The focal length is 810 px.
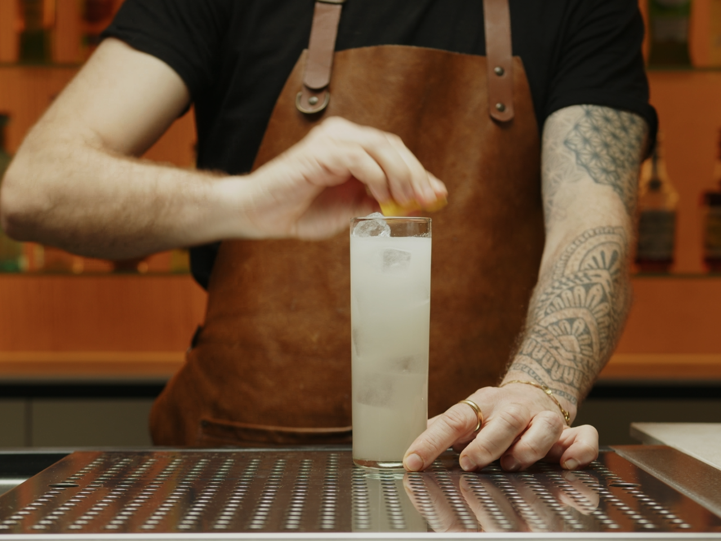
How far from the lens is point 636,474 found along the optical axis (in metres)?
0.73

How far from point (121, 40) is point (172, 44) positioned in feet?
0.23

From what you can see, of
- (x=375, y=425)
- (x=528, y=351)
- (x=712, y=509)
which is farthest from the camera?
(x=528, y=351)

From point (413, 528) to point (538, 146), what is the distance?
2.77ft

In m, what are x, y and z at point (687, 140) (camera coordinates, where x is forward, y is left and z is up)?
(2.24, -0.91, 0.36)

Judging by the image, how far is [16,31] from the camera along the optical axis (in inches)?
88.3

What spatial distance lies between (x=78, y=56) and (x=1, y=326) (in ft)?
2.55

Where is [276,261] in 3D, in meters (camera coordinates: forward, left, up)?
(1.21, 0.13, 0.01)

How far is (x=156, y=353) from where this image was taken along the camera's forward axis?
227 cm

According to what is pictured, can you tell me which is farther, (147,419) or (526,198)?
(147,419)

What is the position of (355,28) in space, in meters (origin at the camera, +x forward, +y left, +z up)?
(1.24, 0.01, 0.37)

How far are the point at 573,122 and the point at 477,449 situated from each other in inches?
25.1

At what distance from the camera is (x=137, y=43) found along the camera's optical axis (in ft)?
3.69

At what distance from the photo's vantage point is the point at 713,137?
7.34 ft

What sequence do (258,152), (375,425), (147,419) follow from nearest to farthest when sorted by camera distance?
(375,425)
(258,152)
(147,419)

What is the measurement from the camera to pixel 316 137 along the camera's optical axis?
0.79 meters

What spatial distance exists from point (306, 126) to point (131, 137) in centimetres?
26

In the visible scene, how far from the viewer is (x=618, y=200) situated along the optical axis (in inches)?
46.3

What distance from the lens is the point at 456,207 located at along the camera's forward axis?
123 cm

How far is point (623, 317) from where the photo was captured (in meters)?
1.14

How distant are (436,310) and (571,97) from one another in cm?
38

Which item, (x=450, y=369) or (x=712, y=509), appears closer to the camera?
(x=712, y=509)

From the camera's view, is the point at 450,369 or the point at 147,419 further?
the point at 147,419
